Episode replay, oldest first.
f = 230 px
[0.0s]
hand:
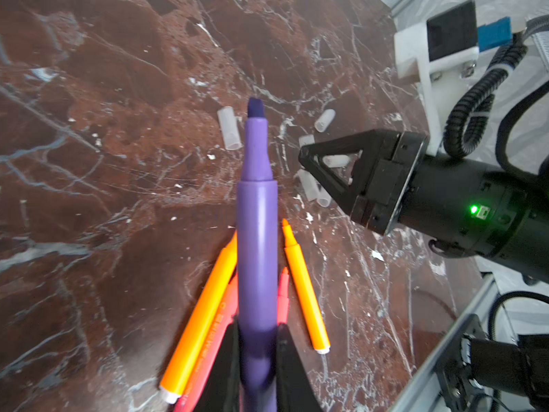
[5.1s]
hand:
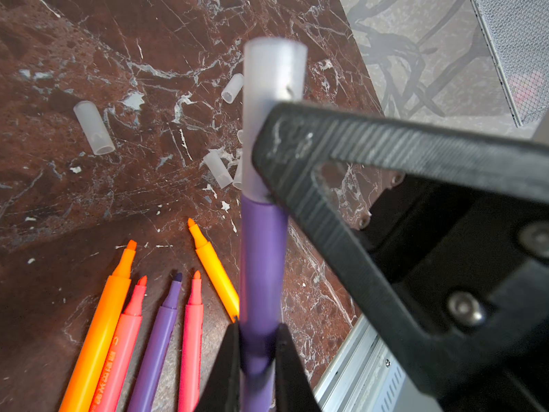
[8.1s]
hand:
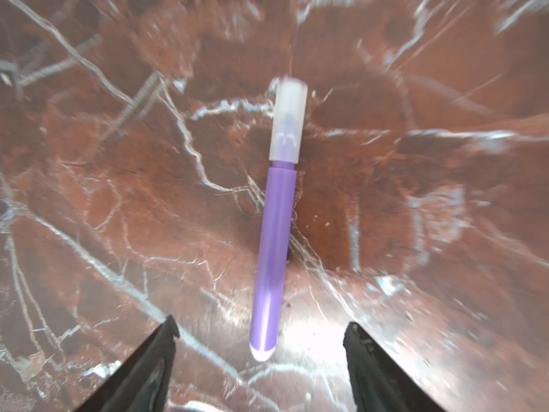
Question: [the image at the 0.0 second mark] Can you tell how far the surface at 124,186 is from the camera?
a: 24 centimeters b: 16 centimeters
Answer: b: 16 centimeters

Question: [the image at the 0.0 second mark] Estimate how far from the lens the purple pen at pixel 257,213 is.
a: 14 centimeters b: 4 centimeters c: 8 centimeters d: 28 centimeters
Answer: c: 8 centimeters

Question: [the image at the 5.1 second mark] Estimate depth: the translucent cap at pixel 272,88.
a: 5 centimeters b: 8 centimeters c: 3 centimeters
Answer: a: 5 centimeters

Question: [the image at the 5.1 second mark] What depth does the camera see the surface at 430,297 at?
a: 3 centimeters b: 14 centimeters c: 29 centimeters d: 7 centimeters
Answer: d: 7 centimeters

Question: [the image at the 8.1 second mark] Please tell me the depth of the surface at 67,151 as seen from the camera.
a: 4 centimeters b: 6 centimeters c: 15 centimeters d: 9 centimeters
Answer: c: 15 centimeters

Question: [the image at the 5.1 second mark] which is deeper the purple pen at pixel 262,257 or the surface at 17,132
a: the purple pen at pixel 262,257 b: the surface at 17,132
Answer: b: the surface at 17,132

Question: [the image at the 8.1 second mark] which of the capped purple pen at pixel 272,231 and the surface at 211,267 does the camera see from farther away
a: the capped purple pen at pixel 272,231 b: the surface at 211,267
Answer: b: the surface at 211,267

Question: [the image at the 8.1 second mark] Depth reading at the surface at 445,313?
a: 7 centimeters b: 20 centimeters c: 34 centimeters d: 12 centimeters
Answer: d: 12 centimeters

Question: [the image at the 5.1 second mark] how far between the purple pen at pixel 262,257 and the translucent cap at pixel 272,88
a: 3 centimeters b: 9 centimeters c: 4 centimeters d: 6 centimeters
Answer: c: 4 centimeters

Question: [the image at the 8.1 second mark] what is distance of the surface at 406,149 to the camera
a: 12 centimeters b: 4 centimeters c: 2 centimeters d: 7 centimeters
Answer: a: 12 centimeters

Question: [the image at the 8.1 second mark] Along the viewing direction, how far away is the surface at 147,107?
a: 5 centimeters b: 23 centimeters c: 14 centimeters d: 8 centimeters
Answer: c: 14 centimeters

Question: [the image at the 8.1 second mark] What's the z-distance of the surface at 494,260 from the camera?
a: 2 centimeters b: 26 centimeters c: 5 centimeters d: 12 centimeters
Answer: d: 12 centimeters

